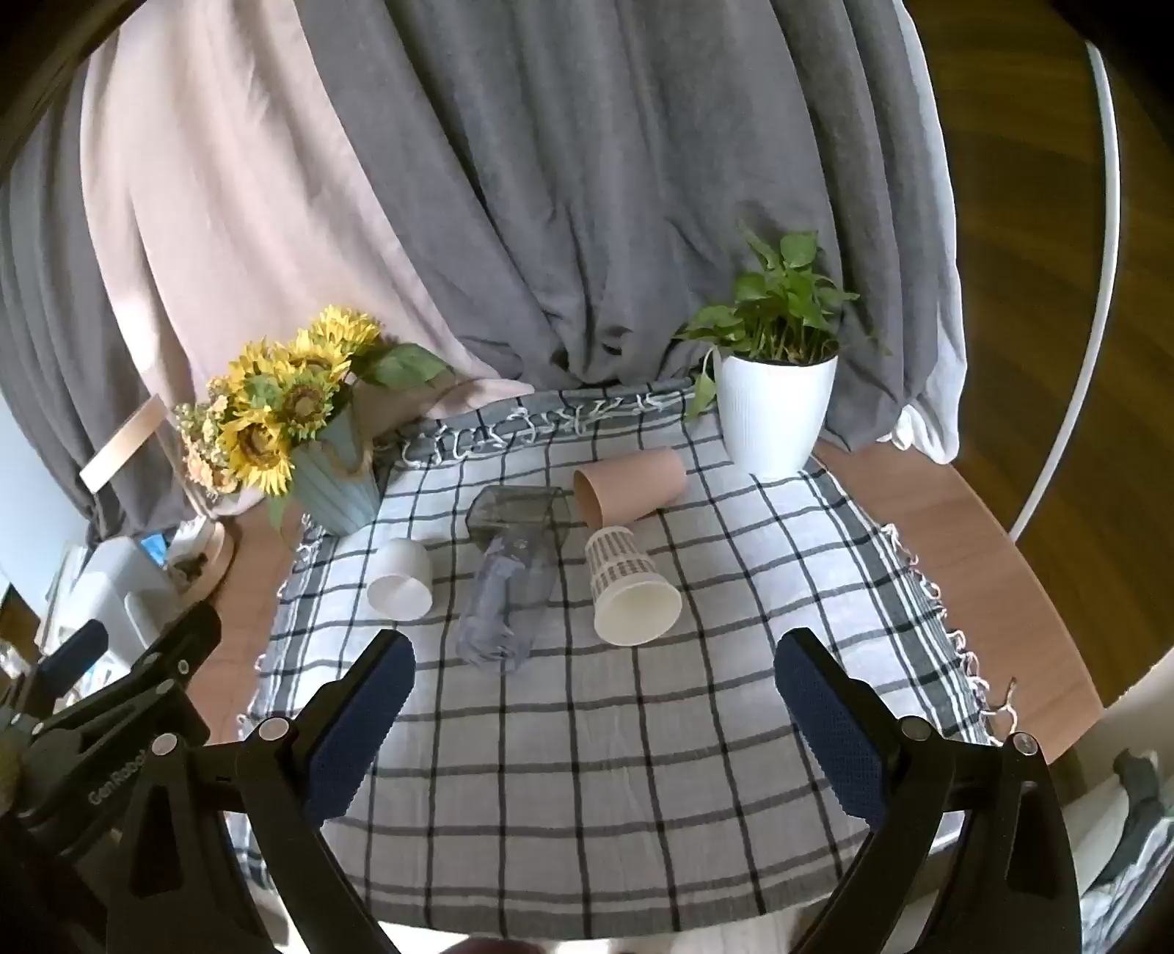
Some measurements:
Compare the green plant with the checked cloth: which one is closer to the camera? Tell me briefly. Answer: The checked cloth, by the look of it.
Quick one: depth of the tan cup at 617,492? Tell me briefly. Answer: Maybe 44.0 centimeters.
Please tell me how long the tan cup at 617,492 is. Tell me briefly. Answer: About 12.1 centimeters.
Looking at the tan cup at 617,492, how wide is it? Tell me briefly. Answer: Just about 6.4 centimeters.
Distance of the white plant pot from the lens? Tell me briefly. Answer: Around 43.1 centimeters.
